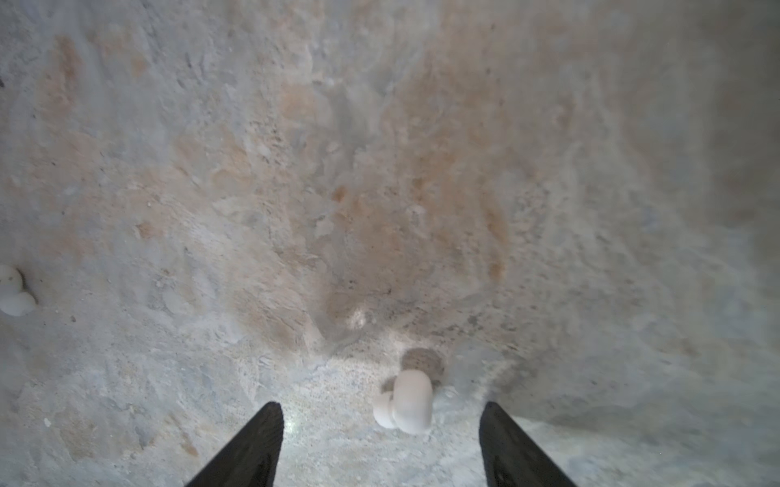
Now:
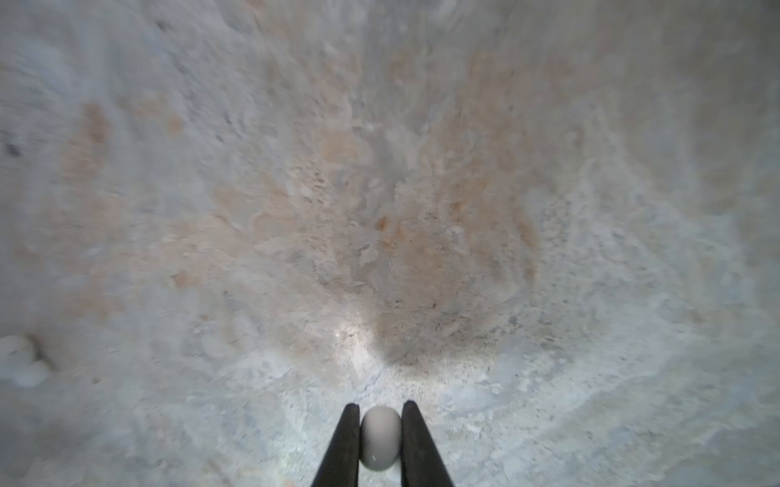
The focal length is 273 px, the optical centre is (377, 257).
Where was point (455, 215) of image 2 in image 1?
[416, 193]
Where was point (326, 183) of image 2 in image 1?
[283, 142]
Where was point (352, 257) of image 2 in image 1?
[307, 227]
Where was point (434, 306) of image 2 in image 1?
[389, 292]
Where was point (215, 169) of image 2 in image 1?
[176, 116]
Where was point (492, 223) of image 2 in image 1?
[458, 207]
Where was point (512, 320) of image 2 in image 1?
[472, 320]
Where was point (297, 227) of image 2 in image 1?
[254, 188]
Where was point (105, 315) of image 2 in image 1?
[79, 256]
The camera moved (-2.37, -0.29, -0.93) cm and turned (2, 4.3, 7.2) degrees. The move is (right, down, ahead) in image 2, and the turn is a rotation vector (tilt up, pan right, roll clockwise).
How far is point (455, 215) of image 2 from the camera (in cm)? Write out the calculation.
In image 1: (416, 193)
Lens distortion: small
Without the rotation = (416, 193) rotated by (-2, -4.3, -7.2) degrees = (388, 200)
Disparity in x = 388 − 455 = -67 px
Pixels from centre = 388 − 377 = 11 px
Depth = (focal length × move right − pixels from centre × move ahead) / disparity = (273 × (-2.37) − 11 × (-0.93)) / (-67) = (-647.01 − (-10.23)) / (-67) = -636.78 / (-67) = 9.5 cm
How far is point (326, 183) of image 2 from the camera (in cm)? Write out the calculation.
In image 1: (283, 142)
Lens distortion: small
Without the rotation = (283, 142) rotated by (-2, -4.3, -7.2) degrees = (247, 164)
Disparity in x = 247 − 326 = -79 px
Pixels from centre = 247 − 377 = -130 px
Depth = (focal length × move right − pixels from centre × move ahead) / disparity = (273 × (-2.37) − (-130) × (-0.93)) / (-79) = (-647.01 − 120.9) / (-79) = -767.91 / (-79) = 9.7 cm
